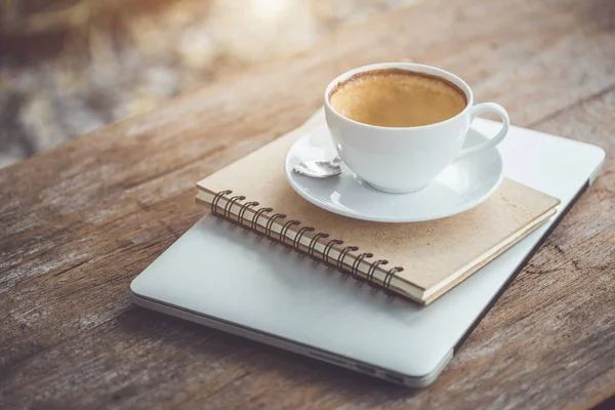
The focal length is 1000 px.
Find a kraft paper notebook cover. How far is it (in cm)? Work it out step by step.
Pixel: (387, 242)
Endpoints: (197, 196), (520, 239)
Size in pixels = √((520 − 197)² + (239 − 196)²) = 326 px
Physical size ≈ 21.0 cm
Distance from the camera = focal length × physical size / size in pixels = 1000 × 21.0 / 326 = 64.4 cm
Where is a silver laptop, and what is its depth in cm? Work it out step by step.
Pixel: (340, 304)
Endpoints: (139, 304), (599, 169)
Size in pixels = √((599 − 139)² + (304 − 169)²) = 479 px
Physical size ≈ 29.6 cm
Distance from the camera = focal length × physical size / size in pixels = 1000 × 29.6 / 479 = 61.8 cm
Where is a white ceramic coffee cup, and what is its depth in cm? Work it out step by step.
Pixel: (407, 142)
Endpoints: (335, 147), (507, 126)
Size in pixels = √((507 − 335)² + (147 − 126)²) = 173 px
Physical size ≈ 11.2 cm
Distance from the camera = focal length × physical size / size in pixels = 1000 × 11.2 / 173 = 64.7 cm
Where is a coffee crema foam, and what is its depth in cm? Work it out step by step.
Pixel: (397, 98)
Endpoints: (329, 96), (466, 99)
Size in pixels = √((466 − 329)² + (99 − 96)²) = 137 px
Physical size ≈ 9.6 cm
Distance from the camera = focal length × physical size / size in pixels = 1000 × 9.6 / 137 = 70.1 cm
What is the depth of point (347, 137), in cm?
64.9
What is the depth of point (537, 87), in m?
0.889
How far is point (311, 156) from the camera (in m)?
0.707
